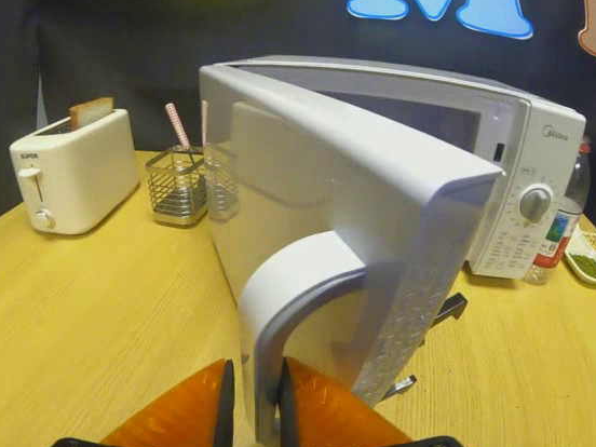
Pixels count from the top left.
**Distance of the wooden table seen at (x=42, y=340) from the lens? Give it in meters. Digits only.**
0.28

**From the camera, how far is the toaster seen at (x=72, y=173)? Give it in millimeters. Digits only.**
406

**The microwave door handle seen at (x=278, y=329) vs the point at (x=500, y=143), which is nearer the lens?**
microwave door handle seen at (x=278, y=329)

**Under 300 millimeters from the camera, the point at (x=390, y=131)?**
yep

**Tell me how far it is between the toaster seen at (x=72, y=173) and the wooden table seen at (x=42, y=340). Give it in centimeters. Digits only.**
26

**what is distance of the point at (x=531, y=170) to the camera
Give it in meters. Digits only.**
0.30

